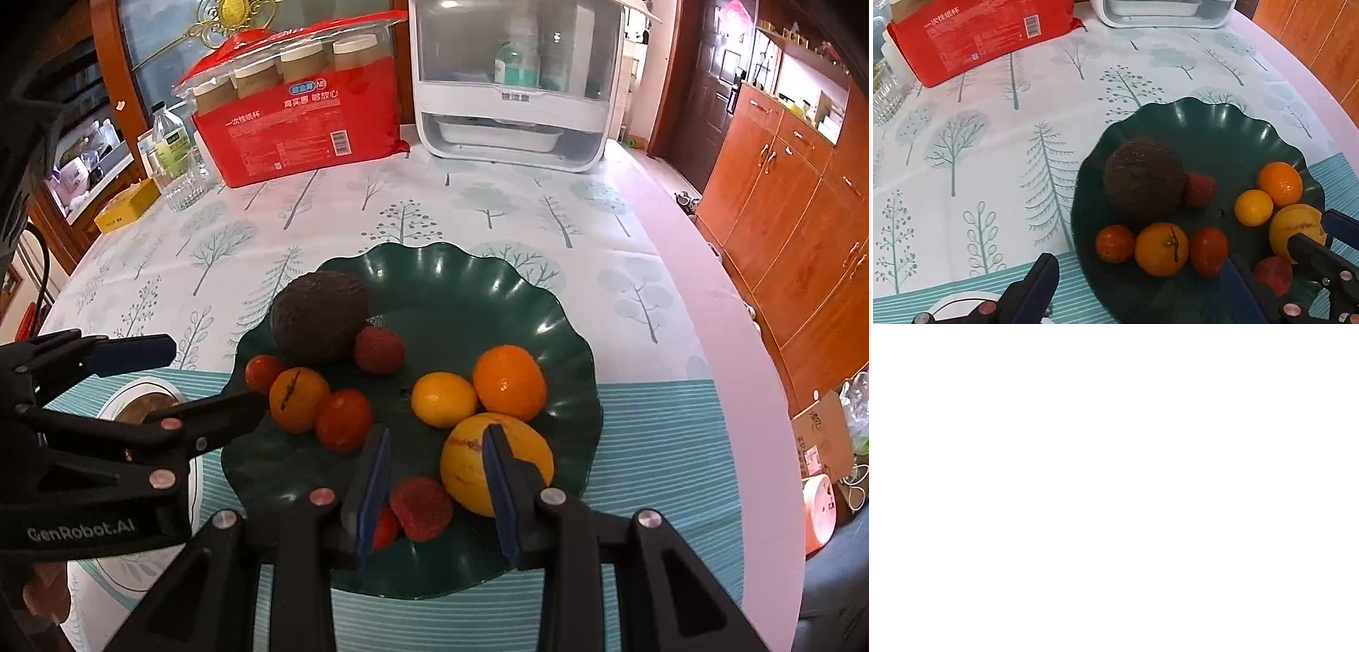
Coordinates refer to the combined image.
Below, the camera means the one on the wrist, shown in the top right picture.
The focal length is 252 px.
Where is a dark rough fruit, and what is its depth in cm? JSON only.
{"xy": [1145, 178], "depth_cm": 16.8}
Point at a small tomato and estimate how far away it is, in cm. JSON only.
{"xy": [1115, 243], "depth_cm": 17.1}
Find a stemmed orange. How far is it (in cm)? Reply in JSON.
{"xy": [1161, 249], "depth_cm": 16.5}
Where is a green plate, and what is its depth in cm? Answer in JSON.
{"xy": [1220, 128], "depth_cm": 24.8}
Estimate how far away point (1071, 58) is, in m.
0.312
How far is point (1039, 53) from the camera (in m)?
0.318
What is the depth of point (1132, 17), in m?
0.353
